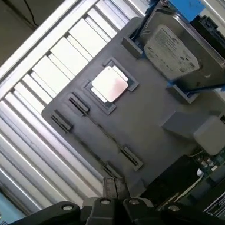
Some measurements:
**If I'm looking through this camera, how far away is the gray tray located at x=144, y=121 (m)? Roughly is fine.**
Depth: 0.35 m.

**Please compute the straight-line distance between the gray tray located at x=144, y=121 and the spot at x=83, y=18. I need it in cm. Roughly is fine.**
My estimate is 18 cm.

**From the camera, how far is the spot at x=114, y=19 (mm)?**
The depth is 352 mm.

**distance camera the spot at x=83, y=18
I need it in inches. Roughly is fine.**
The depth is 14 in.

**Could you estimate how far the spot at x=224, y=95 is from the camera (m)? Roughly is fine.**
0.36 m or so.

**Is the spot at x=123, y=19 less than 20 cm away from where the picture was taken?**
no

